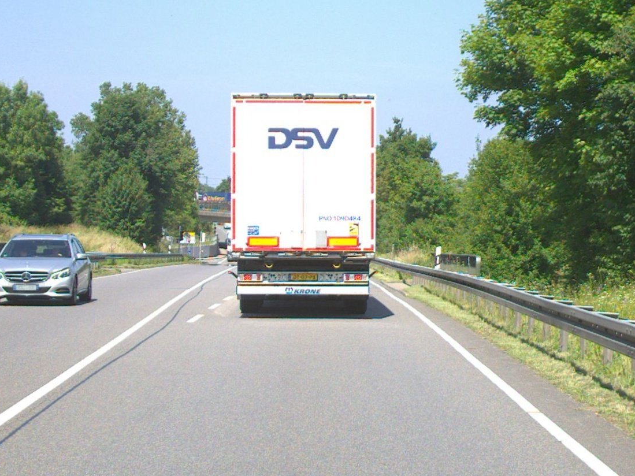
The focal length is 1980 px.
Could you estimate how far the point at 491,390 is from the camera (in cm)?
1937

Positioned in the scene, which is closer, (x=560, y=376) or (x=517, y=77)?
(x=560, y=376)

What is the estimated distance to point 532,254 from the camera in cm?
7425

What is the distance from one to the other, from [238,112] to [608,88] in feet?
62.0

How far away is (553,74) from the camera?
47.5m

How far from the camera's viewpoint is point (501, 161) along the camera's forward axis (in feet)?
253

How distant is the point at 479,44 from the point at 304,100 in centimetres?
2249

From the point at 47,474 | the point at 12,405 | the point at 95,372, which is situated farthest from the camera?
the point at 95,372

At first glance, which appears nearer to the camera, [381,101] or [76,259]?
[381,101]

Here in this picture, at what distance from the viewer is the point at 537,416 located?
55.3 ft

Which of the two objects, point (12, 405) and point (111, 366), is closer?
point (12, 405)

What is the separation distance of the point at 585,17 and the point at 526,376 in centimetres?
2630

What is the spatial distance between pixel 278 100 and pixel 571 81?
15.2 meters

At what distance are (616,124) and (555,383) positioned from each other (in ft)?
86.9

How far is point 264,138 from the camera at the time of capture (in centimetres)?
3420

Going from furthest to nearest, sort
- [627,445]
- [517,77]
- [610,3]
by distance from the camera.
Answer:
[517,77] → [610,3] → [627,445]

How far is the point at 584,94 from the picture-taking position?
47.4 m

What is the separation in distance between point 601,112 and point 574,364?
23.3m

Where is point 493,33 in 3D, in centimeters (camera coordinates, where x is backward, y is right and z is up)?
(-5397, 478, 555)

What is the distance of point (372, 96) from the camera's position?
112ft

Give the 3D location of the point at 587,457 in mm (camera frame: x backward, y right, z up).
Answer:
(-13606, 1864, -1504)

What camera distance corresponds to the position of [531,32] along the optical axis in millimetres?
51658

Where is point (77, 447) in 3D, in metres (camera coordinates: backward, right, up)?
(-13.83, -1.68, -1.45)
